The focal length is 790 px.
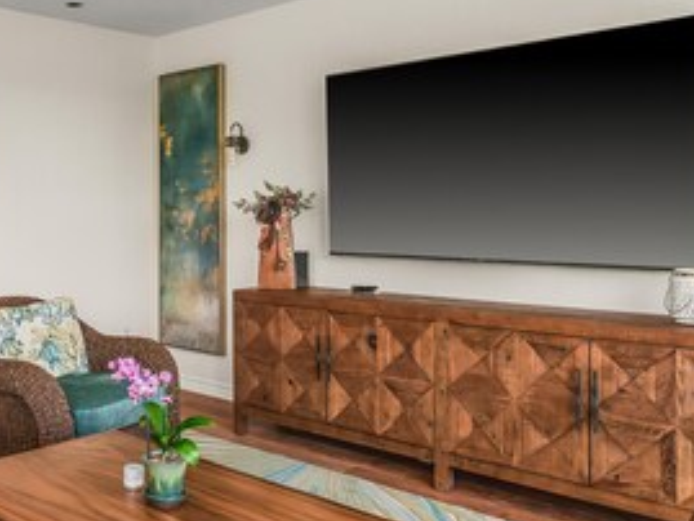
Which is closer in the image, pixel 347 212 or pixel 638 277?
pixel 638 277

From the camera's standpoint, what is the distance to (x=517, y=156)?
13.2 feet

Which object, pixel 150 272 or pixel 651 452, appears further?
pixel 150 272

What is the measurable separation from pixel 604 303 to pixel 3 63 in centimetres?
368

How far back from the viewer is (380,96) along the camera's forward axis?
14.5 feet

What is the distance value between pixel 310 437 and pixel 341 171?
1529 mm

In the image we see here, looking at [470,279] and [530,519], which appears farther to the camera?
[470,279]

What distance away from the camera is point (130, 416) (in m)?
3.54

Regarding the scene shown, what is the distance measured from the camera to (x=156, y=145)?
568 cm

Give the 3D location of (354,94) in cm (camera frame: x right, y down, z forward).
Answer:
(1, -92, 450)

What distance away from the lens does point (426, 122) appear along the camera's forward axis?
426cm

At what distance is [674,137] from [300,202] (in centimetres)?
195

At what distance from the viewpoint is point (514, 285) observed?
166 inches

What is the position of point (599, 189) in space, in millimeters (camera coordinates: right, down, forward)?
(1073, -315, 3828)

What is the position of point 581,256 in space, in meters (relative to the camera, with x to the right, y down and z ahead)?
(1.02, -0.02, 3.89)

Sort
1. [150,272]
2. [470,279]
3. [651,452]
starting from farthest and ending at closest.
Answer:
[150,272], [470,279], [651,452]

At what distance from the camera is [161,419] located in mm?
2249

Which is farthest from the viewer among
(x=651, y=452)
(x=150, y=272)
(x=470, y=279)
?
(x=150, y=272)

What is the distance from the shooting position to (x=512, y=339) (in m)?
3.69

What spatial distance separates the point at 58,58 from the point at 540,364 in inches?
139

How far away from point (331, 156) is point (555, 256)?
136cm

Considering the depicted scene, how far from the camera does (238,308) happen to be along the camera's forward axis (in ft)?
15.0

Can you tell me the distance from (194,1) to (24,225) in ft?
5.84
